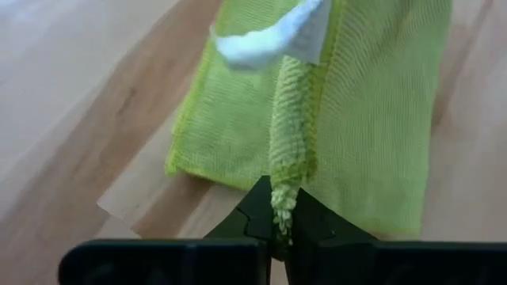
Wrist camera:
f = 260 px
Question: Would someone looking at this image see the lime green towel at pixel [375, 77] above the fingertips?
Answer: Yes.

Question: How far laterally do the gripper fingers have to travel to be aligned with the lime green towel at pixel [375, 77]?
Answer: Just about 5.7 cm right.

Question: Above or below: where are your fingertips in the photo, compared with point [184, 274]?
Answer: In the photo, the fingertips are above point [184, 274].

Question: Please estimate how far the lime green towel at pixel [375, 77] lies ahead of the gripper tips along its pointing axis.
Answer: Something like 5.0 cm.

